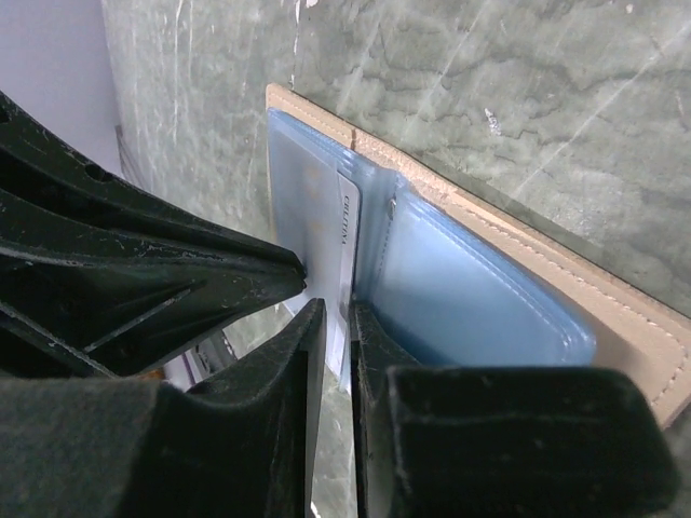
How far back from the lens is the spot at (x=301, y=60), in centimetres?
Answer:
It's roughly 15.4 cm from the lens.
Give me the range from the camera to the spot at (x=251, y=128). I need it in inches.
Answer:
8.2 in or so.
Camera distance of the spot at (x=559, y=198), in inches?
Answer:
3.3 in.
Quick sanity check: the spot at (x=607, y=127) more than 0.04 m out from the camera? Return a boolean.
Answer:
True
